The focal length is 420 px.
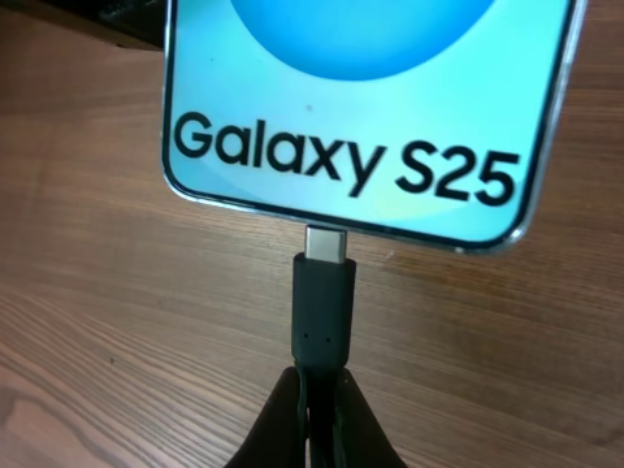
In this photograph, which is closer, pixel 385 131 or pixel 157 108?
pixel 385 131

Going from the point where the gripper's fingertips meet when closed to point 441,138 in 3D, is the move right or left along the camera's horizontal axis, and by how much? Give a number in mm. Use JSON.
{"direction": "right", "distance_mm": 20}

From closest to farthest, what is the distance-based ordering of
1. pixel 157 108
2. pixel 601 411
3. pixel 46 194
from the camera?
pixel 601 411
pixel 157 108
pixel 46 194

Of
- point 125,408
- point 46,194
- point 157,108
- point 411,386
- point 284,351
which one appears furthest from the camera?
point 46,194

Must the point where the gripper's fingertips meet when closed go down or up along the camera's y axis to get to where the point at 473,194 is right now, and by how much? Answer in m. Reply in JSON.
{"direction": "up", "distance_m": 0.041}

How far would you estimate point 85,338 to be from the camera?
45.2 centimetres

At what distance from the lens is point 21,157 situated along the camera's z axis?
576mm

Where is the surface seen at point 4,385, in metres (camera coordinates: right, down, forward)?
(-0.357, 0.176, 0.492)

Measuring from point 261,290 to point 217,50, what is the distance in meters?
0.309

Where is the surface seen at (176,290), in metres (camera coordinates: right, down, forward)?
(-0.132, 0.055, 0.414)

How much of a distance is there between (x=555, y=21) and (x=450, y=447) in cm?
29.2

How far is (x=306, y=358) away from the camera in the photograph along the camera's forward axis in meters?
0.090

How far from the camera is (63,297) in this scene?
48.1cm

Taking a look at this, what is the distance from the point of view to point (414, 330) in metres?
0.312

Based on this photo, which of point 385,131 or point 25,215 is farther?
point 25,215

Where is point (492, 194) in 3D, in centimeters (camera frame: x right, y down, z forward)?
(3.0, -0.7, 6.9)

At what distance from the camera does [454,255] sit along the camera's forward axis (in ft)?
1.018

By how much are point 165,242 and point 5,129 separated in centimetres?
37.6

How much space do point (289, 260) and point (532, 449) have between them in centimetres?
22.2

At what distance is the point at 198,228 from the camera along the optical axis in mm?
418

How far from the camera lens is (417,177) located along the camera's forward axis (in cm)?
7.2

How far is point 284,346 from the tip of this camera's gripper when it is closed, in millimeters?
266

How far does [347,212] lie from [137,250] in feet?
1.370

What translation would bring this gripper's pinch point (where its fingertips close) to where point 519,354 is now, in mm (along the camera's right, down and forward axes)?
(138, 46, 185)

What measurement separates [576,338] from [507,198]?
254 millimetres

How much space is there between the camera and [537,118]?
65 millimetres

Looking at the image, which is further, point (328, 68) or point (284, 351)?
point (284, 351)
